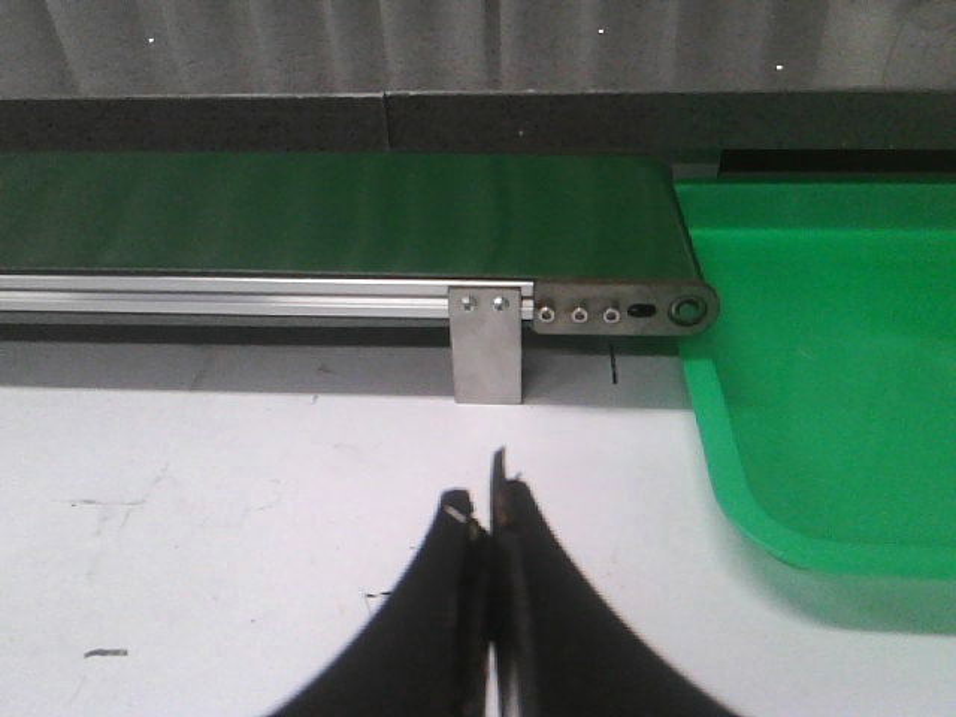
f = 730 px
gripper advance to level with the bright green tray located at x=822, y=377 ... 0.252 m.
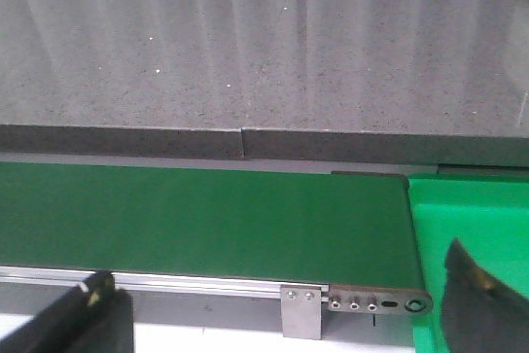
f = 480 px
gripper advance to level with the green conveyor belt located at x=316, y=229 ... 0.295 m.
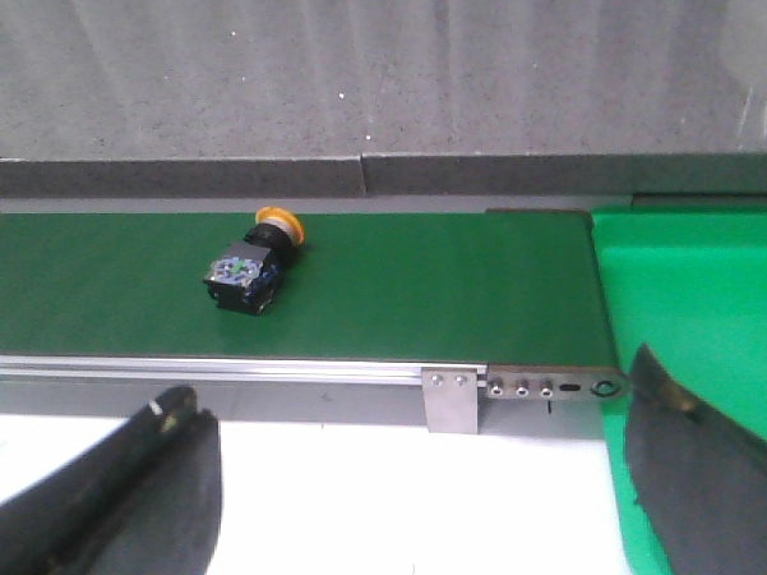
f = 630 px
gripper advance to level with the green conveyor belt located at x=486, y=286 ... 0.292 m.
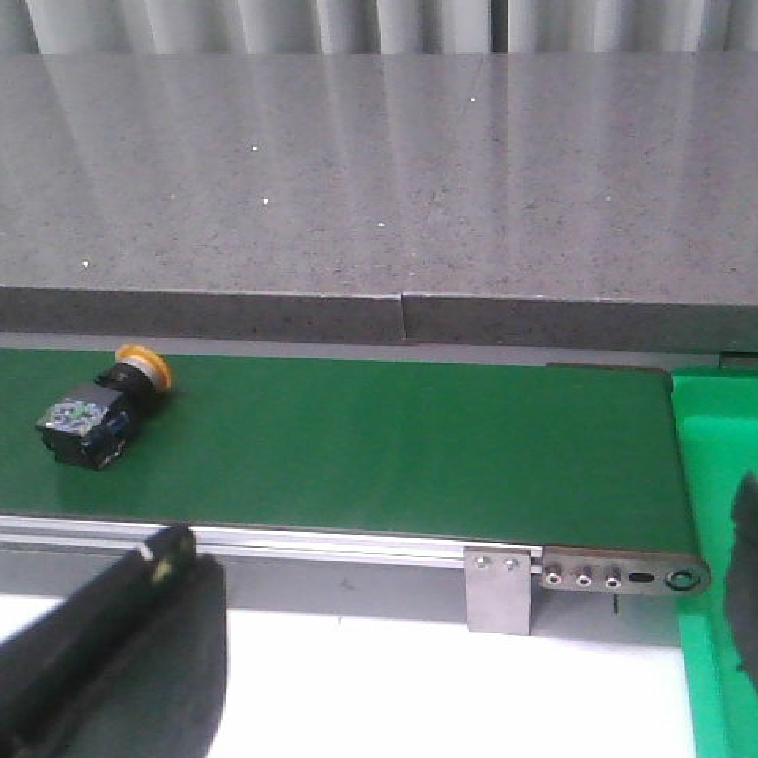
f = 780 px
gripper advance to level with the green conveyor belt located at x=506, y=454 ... 0.297 m.
